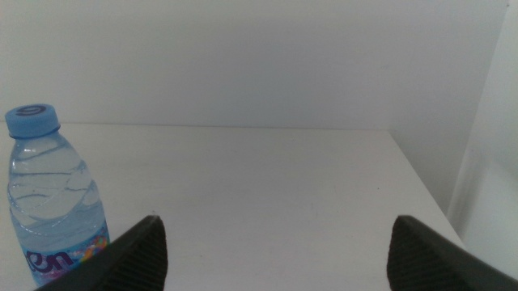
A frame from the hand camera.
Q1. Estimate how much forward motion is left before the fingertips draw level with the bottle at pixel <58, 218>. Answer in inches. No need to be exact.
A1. 5

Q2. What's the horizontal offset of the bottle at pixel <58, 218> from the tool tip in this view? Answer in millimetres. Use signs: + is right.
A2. -155

